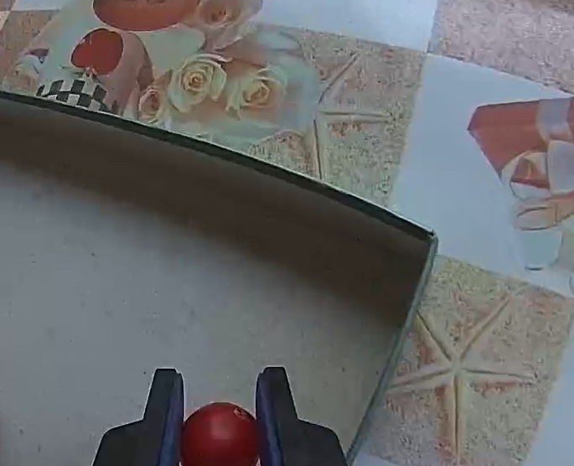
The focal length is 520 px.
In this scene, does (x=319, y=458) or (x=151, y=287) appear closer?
(x=319, y=458)

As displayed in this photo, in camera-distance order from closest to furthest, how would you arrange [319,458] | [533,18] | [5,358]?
[319,458]
[533,18]
[5,358]

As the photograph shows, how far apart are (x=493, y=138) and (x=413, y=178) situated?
2.9 cm

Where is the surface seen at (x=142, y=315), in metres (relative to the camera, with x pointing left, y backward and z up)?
(0.047, -0.163, -0.027)

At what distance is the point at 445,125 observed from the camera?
0.154 m

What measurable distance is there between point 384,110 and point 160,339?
0.103 meters

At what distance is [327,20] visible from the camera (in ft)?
0.556

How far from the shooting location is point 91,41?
19.3 cm

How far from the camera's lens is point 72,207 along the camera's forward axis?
0.581 feet

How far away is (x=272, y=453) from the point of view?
0.286ft

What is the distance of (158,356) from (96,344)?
24 millimetres

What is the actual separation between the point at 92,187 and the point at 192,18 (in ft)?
0.246

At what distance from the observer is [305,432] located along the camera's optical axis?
3.71 inches

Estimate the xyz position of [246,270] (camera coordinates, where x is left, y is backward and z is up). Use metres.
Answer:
(0.012, -0.158, -0.011)

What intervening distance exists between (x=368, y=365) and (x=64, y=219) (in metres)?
0.119

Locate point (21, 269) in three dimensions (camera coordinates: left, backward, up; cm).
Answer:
(10.1, -17.8, -1.3)

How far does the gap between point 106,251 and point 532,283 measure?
139 mm

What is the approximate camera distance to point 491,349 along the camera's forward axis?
14.0 cm

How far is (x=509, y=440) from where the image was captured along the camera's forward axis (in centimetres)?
13.3

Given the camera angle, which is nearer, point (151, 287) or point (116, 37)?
point (151, 287)

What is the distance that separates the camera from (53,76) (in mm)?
196

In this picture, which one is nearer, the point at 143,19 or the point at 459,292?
the point at 459,292

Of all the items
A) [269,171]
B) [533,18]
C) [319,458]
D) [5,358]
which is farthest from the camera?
[5,358]
